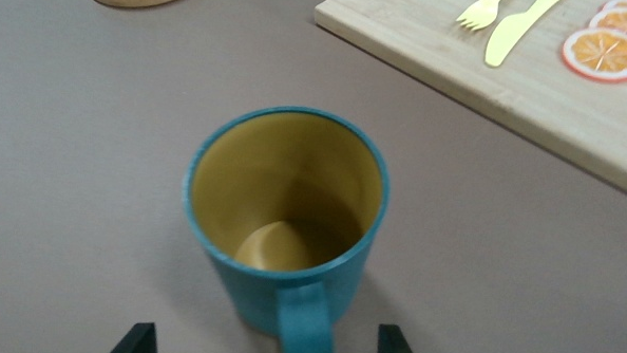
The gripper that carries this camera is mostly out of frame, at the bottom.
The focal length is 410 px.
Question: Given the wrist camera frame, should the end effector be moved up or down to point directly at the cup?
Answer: up

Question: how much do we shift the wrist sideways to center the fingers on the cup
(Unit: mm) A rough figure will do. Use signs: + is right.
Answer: 6

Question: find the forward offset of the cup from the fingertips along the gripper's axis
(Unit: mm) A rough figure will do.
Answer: 73

